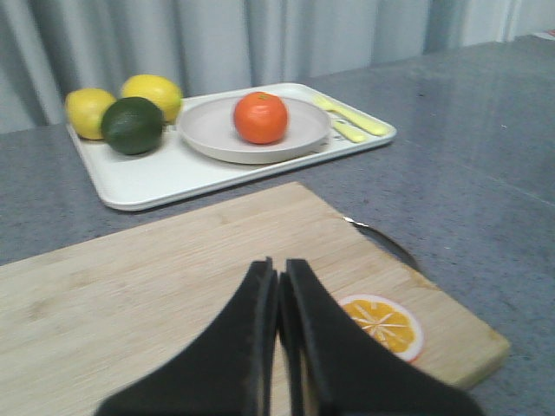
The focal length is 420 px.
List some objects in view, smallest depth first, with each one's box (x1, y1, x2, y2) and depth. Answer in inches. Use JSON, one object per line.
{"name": "citrus slice", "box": [339, 295, 424, 361], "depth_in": 10.8}
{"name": "wooden cutting board", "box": [0, 183, 509, 416], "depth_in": 10.9}
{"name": "white tray", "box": [68, 83, 396, 211], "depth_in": 19.0}
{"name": "orange fruit", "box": [233, 92, 289, 144], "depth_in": 20.0}
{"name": "yellow lemon", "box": [65, 88, 116, 140], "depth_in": 20.5}
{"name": "yellow lemon", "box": [121, 75, 183, 124], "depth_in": 22.4}
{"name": "light gray plate", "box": [176, 96, 331, 164], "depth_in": 22.8}

